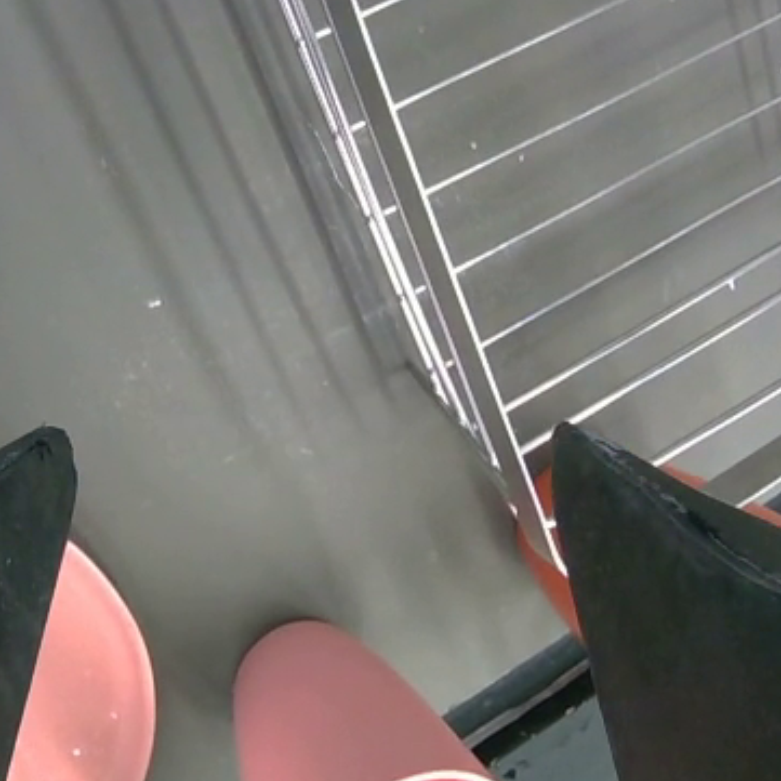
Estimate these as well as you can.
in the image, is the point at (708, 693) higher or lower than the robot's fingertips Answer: lower
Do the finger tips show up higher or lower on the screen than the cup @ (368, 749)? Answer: higher
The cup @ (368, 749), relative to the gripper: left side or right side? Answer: right
